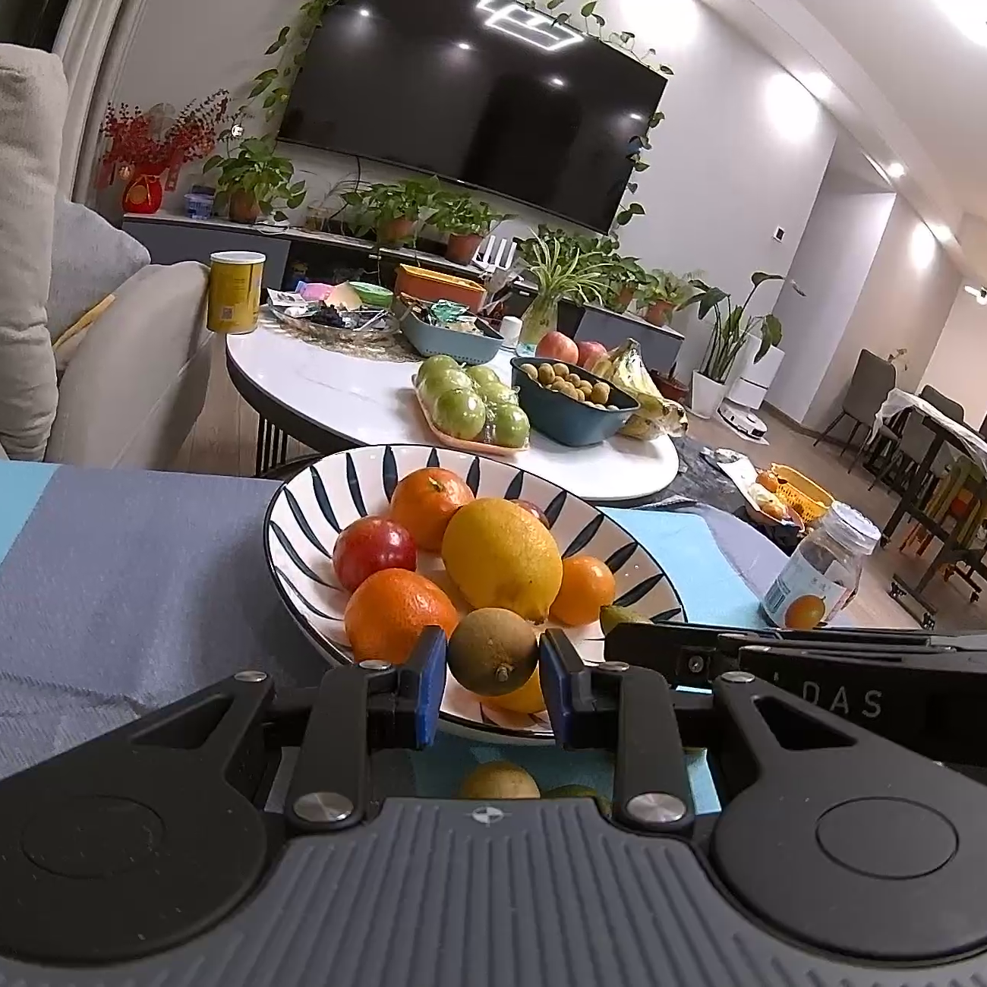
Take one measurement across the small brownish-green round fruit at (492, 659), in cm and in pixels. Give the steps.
Actual size ≈ 2.5 cm
Endpoints: (492, 608), (492, 698)
Apparent size = 698 − 608 = 90 px
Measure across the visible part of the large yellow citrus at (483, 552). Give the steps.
Actual size ≈ 5.1 cm
Endpoints: (441, 544), (563, 569)
Apparent size = √((563 − 441)² + (569 − 544)²) = 125 px
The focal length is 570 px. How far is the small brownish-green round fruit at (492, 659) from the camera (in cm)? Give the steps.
Depth = focal length × actual size / apparent size = 570 × 2.5 / 90 = 15.8 cm
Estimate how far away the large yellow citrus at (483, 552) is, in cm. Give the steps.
Depth = focal length × actual size / apparent size = 570 × 5.1 / 125 = 23.3 cm
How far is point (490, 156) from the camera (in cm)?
219.4
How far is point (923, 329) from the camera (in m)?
4.11
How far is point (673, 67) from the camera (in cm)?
216.4
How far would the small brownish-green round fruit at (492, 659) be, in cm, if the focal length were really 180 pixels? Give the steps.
Depth = focal length × actual size / apparent size = 180 × 2.5 / 90 = 5.0 cm
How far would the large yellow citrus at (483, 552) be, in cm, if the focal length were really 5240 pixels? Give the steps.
Depth = focal length × actual size / apparent size = 5240 × 5.1 / 125 = 213.8 cm
